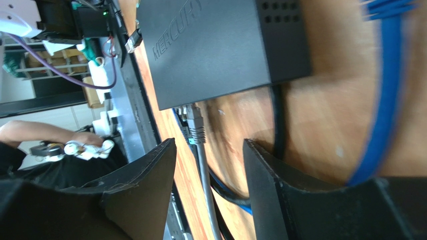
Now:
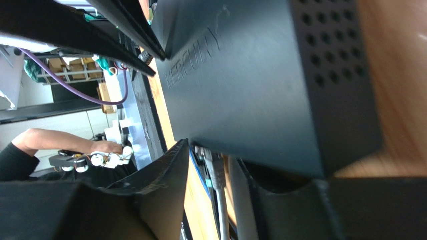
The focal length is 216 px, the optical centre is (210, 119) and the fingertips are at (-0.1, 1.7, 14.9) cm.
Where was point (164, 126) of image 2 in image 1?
[153, 106]
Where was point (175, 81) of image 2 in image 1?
[162, 50]
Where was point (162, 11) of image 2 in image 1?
out of view
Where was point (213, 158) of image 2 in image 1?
[194, 115]
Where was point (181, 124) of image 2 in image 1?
[167, 92]
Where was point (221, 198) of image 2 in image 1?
[201, 151]
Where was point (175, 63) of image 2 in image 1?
[162, 34]
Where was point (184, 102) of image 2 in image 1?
[171, 66]
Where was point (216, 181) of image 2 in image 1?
[197, 137]
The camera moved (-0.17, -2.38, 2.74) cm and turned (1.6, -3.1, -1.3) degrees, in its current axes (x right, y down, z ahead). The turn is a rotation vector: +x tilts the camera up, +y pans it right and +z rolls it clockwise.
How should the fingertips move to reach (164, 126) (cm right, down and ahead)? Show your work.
Match in image 1: (153, 106)
Lens distortion: small
Corrected for the turn = (153, 106) rotated by (-1.6, 3.1, 1.3) degrees = (166, 111)
Parallax in y = 111 − 126 = -15 px
Pixels from centre = 111 − 119 = -8 px
Depth = (focal length × move down − pixels from centre × move ahead) ÷ parallax = (216 × (-2.38) − (-8) × 2.74) ÷ (-15) = (-514.08 − (-21.92)) ÷ (-15) = -492.16 ÷ (-15) = 32.8 cm
Right of the camera = (x − centre x) × depth ÷ focal length = (164 − 210) × 32.8 ÷ 216 = -7.0 cm
Down from the camera = (y − centre y) × depth ÷ focal length = (126 − 119) × 32.8 ÷ 216 = 1.1 cm
Offset = (right, down, depth) − fingertips = (-7.0, 1.1, 32.8) − (-0.1, 1.7, 14.9) = (-6.9, -0.6, 17.9) cm
Would closing now pinch that exact spot? no
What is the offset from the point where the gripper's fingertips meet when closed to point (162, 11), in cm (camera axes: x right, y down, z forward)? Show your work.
Match in image 1: out of view, so can't triangulate
Depth by eye ≈ 13.9 cm
Right of the camera = (x − centre x) × depth ÷ focal length = (162 − 210) × 13.9 ÷ 216 = -3.1 cm
Down from the camera = (y − centre y) × depth ÷ focal length = (11 − 119) × 13.9 ÷ 216 = -7.0 cm
Offset = (right, down, depth) − fingertips = (-3.1, -7.0, 13.9) − (-0.1, 1.7, 14.9) = (-3.0, -8.7, -1.0) cm
Would closing now pinch that exact spot? no
